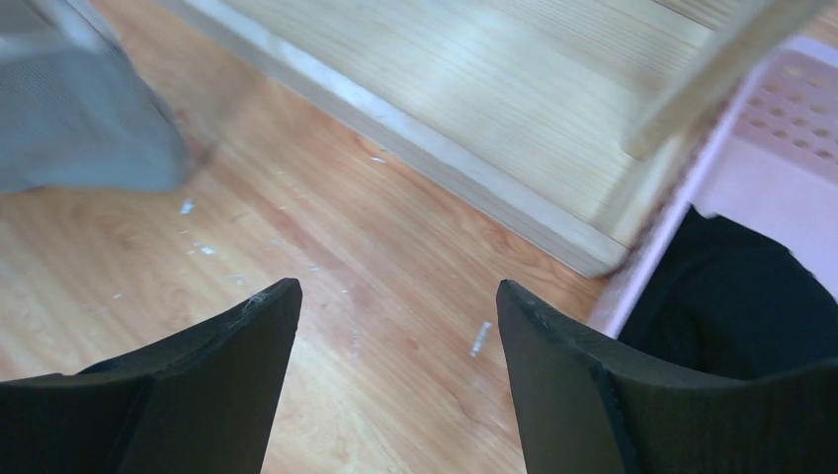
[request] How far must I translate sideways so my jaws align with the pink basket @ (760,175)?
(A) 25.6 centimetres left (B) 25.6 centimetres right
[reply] (B)
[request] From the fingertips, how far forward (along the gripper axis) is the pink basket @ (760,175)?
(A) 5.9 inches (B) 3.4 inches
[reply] (A)
